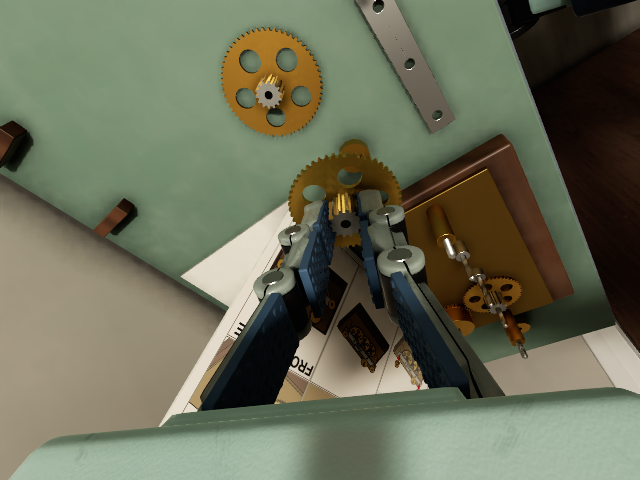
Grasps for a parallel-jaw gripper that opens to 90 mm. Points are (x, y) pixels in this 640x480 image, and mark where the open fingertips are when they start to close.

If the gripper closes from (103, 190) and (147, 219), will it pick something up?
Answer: Yes

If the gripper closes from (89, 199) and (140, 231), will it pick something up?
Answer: Yes

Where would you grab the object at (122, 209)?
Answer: [[99, 204], [132, 225]]

